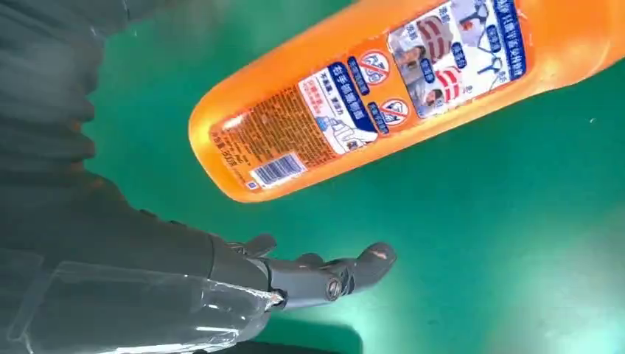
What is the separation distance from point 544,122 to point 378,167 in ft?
0.375

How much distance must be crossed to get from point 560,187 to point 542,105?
0.076m

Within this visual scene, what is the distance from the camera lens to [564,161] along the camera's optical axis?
22.6 cm

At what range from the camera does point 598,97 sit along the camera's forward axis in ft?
0.648

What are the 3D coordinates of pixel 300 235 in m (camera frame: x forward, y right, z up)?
(0.309, -0.012, -0.055)

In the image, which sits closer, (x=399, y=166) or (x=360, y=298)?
(x=399, y=166)

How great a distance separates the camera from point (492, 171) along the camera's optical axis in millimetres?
239

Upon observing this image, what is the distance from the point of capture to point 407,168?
24.8cm

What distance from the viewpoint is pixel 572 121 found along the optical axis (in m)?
0.208

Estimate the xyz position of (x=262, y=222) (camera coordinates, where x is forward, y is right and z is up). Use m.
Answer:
(0.305, -0.048, -0.041)

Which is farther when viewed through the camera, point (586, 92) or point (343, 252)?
point (343, 252)

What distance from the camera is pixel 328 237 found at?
1.002 ft

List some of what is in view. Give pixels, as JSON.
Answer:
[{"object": "bottle", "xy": [397, 88]}]

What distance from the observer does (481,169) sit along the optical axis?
0.239 m

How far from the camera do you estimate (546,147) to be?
0.222m

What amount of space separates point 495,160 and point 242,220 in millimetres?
221

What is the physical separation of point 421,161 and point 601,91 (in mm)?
115
